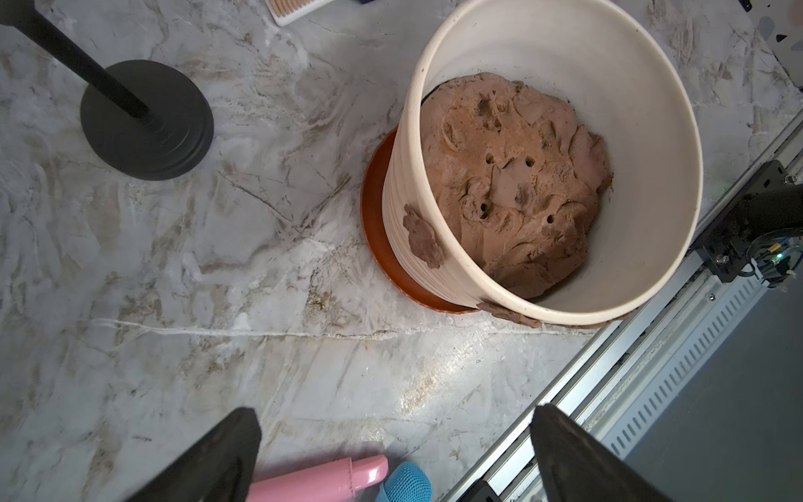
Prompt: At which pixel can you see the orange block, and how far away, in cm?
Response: Not in view.

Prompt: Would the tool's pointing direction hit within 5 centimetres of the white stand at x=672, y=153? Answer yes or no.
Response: Not in frame.

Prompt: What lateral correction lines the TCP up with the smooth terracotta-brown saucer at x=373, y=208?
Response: Left 2.5 centimetres.

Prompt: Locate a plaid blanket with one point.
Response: No plaid blanket visible.

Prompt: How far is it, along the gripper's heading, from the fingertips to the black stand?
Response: About 24.3 centimetres.

